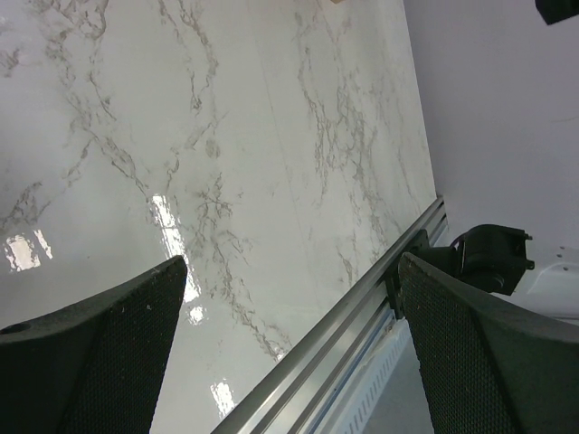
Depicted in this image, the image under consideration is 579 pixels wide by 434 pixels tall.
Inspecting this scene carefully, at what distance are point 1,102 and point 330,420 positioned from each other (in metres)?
0.329

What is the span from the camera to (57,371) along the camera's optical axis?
70 mm

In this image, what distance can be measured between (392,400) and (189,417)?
0.318 m

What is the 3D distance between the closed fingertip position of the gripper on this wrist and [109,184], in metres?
0.102

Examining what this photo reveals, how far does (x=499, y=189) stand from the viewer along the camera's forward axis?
721 mm

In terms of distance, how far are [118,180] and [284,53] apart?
20.7 centimetres

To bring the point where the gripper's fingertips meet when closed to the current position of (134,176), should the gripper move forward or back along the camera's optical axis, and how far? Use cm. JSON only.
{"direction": "forward", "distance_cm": 4.0}

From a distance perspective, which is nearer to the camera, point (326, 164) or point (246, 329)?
point (246, 329)

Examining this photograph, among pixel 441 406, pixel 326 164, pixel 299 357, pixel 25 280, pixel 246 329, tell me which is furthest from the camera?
pixel 326 164

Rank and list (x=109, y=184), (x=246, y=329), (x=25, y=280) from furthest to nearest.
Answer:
1. (x=246, y=329)
2. (x=109, y=184)
3. (x=25, y=280)

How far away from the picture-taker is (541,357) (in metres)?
0.063

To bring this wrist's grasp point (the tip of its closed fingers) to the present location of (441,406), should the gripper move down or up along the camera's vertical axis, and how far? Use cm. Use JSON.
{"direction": "down", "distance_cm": 3.9}

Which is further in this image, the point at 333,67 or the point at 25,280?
the point at 333,67

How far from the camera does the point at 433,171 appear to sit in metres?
0.774

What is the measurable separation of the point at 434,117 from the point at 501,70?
0.142 meters

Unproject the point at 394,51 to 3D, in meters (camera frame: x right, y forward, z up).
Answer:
(0.172, 0.602, 0.286)

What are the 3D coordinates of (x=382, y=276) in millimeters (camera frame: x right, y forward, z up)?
(113, 457, -75)

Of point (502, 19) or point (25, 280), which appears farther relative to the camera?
point (502, 19)

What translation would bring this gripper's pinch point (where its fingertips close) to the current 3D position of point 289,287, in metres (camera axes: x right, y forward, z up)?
(-0.002, 0.145, -0.038)

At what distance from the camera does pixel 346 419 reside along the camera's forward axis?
34.3cm

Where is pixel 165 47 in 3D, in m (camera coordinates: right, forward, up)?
(-0.078, 0.213, 0.104)

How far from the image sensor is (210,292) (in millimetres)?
225

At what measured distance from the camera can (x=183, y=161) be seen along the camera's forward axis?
21.7 cm

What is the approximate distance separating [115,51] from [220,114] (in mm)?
76

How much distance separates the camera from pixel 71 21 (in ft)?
0.556

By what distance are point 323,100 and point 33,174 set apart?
0.284 m

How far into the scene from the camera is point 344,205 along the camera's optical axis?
38.8cm
